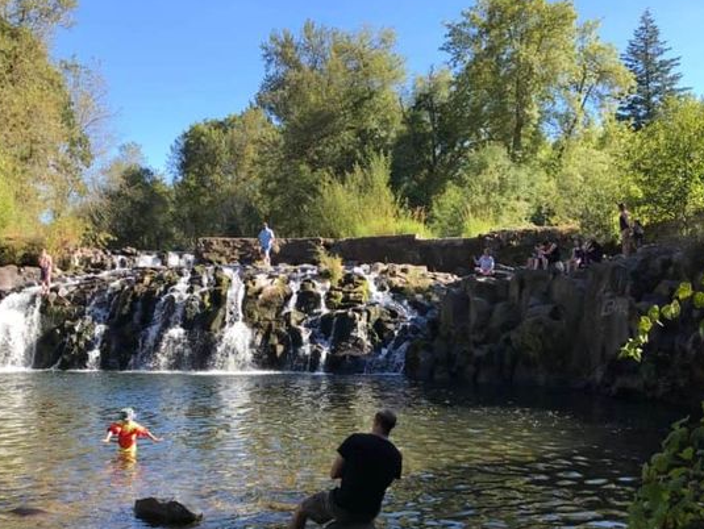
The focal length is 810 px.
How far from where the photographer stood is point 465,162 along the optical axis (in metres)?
48.1

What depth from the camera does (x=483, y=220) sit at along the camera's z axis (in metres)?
36.1

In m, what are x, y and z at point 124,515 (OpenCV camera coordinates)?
(-2.49, 2.74, 8.70)

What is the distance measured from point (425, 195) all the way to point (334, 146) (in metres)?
6.28

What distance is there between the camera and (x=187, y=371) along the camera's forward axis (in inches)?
983

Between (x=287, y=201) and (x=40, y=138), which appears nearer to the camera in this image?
(x=40, y=138)

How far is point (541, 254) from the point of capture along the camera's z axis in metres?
27.6

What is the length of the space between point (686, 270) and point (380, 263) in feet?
47.7

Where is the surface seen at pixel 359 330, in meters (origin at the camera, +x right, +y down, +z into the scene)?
(0.24, 2.10, 25.54)

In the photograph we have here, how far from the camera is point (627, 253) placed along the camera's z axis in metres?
23.9

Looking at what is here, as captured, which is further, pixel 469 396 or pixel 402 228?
pixel 402 228

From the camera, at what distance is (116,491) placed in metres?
9.75

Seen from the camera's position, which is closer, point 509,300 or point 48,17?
point 509,300

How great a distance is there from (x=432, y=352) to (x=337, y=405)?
7.37 meters

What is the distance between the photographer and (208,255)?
35.8 meters

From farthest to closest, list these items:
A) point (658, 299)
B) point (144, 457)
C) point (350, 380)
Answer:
point (350, 380)
point (658, 299)
point (144, 457)

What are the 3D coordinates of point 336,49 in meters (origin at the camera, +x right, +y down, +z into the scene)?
(-1.07, -14.17, 54.25)

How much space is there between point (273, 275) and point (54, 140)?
17.1 metres

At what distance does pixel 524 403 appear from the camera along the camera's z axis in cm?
1829

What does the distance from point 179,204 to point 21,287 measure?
3522cm

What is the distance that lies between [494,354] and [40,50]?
1159 inches

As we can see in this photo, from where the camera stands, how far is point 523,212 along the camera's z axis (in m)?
38.3

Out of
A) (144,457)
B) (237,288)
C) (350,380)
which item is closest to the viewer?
(144,457)
